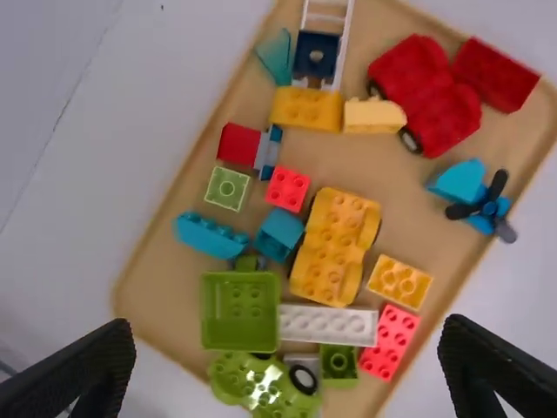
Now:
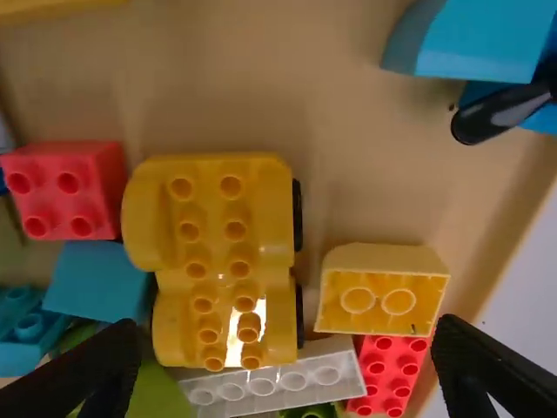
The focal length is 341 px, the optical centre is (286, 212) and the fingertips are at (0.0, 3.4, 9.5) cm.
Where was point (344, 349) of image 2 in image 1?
[373, 310]
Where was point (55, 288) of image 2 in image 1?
[269, 221]
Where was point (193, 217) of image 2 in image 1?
[338, 213]
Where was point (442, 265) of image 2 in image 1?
[430, 273]
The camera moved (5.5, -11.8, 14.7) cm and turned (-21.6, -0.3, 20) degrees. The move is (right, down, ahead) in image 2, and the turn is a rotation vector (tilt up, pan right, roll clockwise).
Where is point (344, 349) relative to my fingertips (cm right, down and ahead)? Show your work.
In image 1: (373, 310)
Lens distortion: small
Corrected for the turn = (373, 310) rotated by (21.6, 0.3, -20) degrees = (379, 146)
Disparity in y = 146 − 349 = -203 px
Pixels from centre = 146 − 212 = -66 px
Depth = (focal length × move down − pixels from centre × move ahead) ÷ disparity = (341 × (-11.8) − (-66) × 14.7) ÷ (-203) = (-4023.8 − (-970.2)) ÷ (-203) = -3053.6 ÷ (-203) = 15.0 cm
Right of the camera = (x − centre x) × depth ÷ focal length = (344 − 286) × 15.0 ÷ 341 = 2.6 cm
Down from the camera = (y − centre y) × depth ÷ focal length = (349 − 212) × 15.0 ÷ 341 = 6.0 cm
From the fingertips = (right, down, depth) − fingertips = (2.6, 6.0, 15.0) − (0.0, 3.4, 9.5) = (2.6, 2.6, 5.5) cm
Would the fingertips close on that exact spot? no
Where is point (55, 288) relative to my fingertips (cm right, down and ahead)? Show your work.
In image 1: (269, 221)
Lens distortion: small
Corrected for the turn = (269, 221) rotated by (21.6, 0.3, -20) degrees = (251, 96)
Disparity in x = 251 − 55 = 196 px
Pixels from centre = 251 − 286 = -35 px
Depth = (focal length × move right − pixels from centre × move ahead) ÷ disparity = (341 × 5.5 − (-35) × 14.7) ÷ 196 = (1875.5 − (-514.5)) ÷ 196 = 2390 ÷ 196 = 12.2 cm
Right of the camera ≈ -8.4 cm
Down from the camera ≈ 2.8 cm
From the fingertips = (right, down, depth) − fingertips = (-8.4, 2.8, 12.2) − (0.0, 3.4, 9.5) = (-8.4, -0.6, 2.7) cm
Would the fingertips close on that exact spot? no
